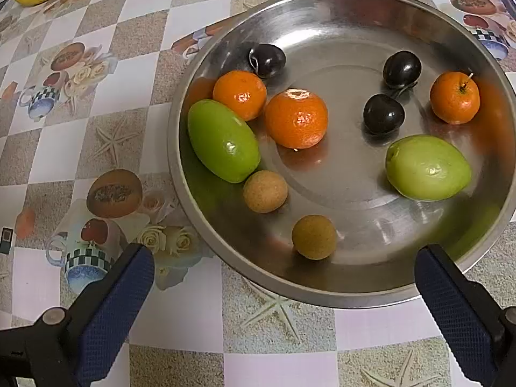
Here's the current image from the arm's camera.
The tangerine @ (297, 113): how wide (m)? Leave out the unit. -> 0.038
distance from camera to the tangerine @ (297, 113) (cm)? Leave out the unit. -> 19.7
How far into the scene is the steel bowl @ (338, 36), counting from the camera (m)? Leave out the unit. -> 0.259
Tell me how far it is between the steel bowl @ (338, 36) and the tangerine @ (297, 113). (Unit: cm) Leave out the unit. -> 10.3
